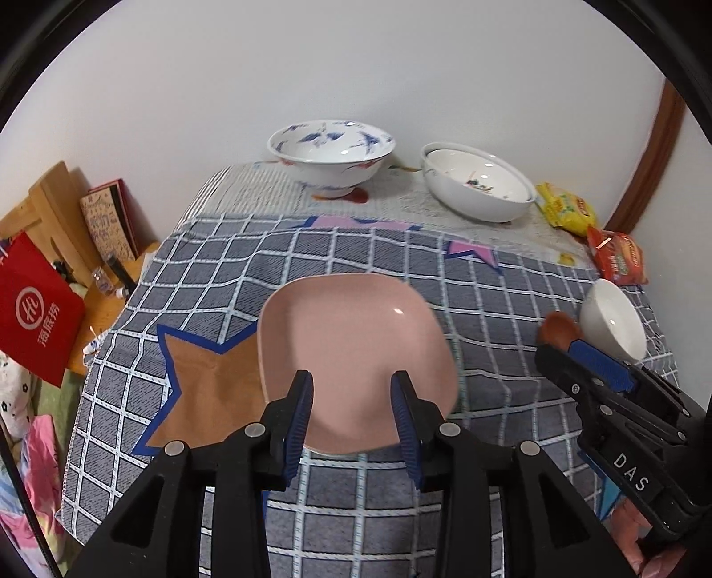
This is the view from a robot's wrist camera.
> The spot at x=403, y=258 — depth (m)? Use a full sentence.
From the lens, the spot at x=403, y=258 is about 0.303m away.
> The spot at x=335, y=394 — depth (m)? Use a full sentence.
From the lens, the spot at x=335, y=394 is about 0.200m away.
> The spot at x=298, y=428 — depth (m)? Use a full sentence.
From the lens, the spot at x=298, y=428 is about 0.085m away.
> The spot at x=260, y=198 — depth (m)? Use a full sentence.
From the lens, the spot at x=260, y=198 is about 0.370m away.
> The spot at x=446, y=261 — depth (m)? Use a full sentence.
From the lens, the spot at x=446, y=261 is about 0.307m away.
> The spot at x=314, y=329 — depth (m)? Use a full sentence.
From the lens, the spot at x=314, y=329 is about 0.227m away.
